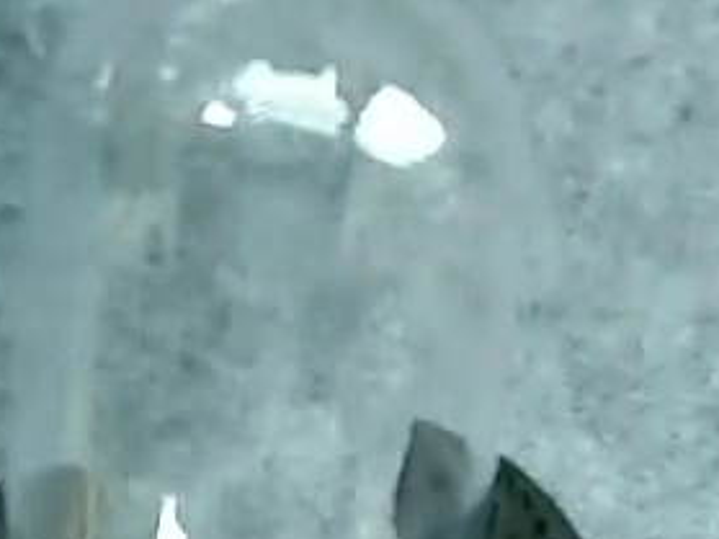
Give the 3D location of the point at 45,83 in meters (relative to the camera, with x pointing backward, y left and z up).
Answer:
(-0.110, 0.030, 0.018)

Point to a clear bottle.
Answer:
(253,238)

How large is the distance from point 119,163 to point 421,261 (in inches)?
1.25

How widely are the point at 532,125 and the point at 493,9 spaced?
0.01m

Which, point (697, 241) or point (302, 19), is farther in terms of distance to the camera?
point (697, 241)

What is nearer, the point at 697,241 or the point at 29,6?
the point at 29,6

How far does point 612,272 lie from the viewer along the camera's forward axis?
5.27 inches

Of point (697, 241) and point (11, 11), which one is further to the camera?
point (697, 241)

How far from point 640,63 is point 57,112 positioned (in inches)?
2.48

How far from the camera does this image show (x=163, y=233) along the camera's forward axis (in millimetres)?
110

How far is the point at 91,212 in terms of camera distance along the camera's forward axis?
0.11m

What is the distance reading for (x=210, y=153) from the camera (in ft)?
0.36

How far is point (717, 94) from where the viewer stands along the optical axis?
0.13m

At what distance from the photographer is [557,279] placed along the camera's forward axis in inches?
5.19

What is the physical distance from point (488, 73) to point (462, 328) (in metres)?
0.03

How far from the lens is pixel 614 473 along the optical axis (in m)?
0.14

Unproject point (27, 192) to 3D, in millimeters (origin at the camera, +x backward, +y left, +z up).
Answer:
(-111, 32, 8)

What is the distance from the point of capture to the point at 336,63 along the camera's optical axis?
0.11 m
